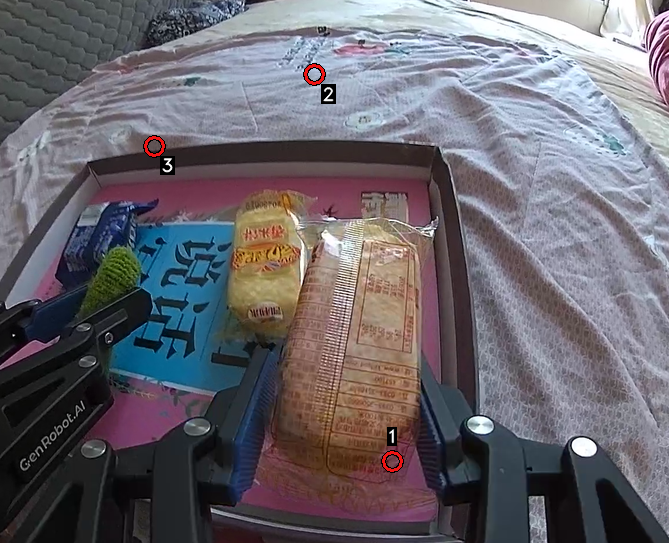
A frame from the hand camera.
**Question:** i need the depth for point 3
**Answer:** 0.302m

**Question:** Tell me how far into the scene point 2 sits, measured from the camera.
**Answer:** 0.374m

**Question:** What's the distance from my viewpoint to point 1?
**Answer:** 0.083m

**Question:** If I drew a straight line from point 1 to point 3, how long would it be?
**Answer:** 0.336m

